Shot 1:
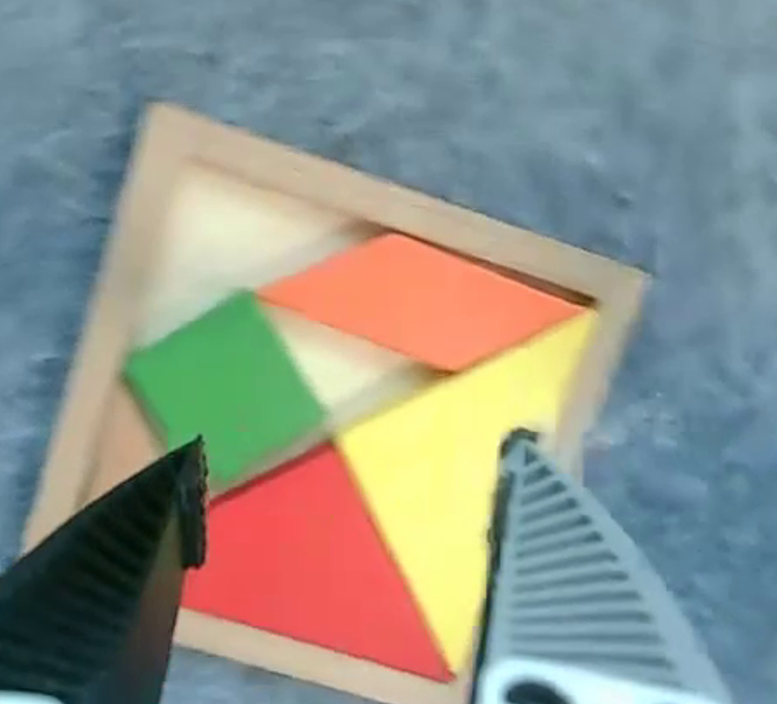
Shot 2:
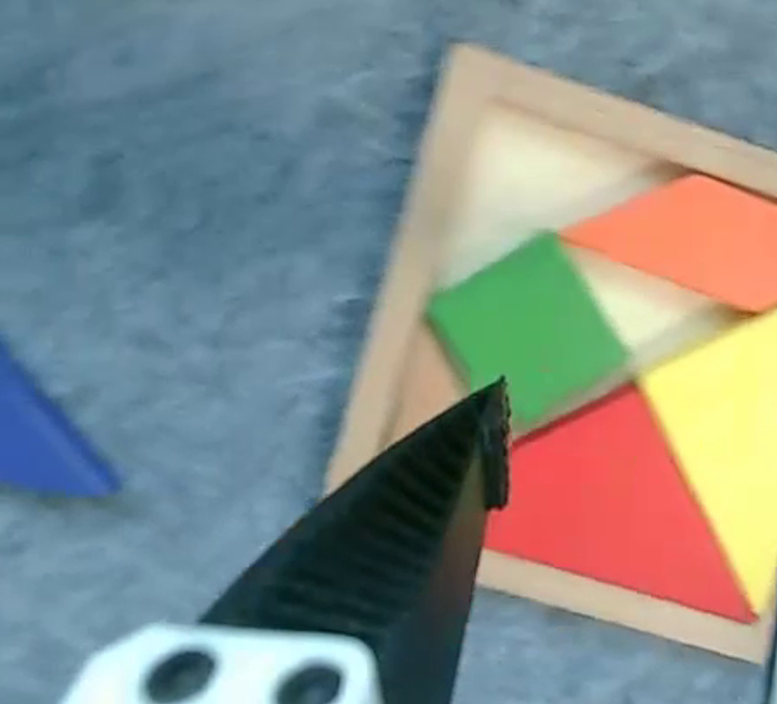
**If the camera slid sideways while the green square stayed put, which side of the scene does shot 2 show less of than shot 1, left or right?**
right

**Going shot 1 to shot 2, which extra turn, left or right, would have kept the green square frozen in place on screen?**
right

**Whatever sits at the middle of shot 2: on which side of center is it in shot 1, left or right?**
left

